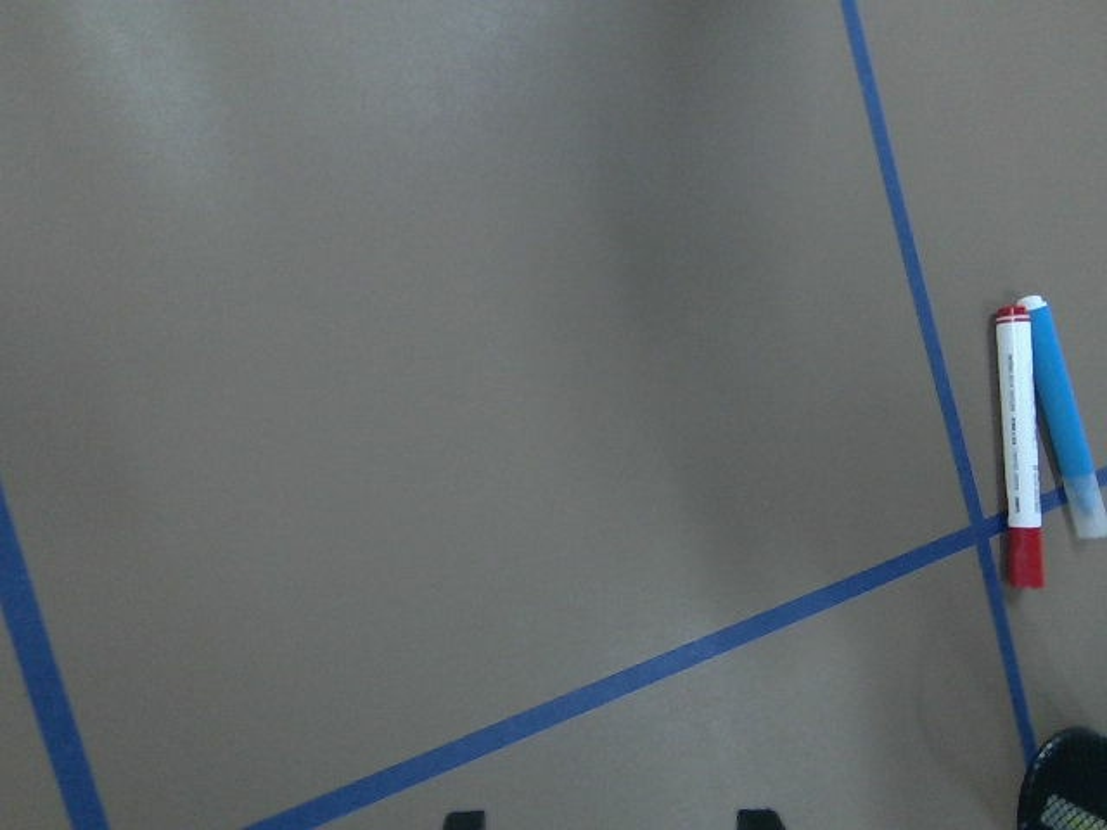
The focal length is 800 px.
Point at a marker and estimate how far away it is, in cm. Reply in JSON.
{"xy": [1050, 376], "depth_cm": 41.4}
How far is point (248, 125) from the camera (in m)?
0.28
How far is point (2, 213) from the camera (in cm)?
25.6
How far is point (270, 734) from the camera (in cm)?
27.9
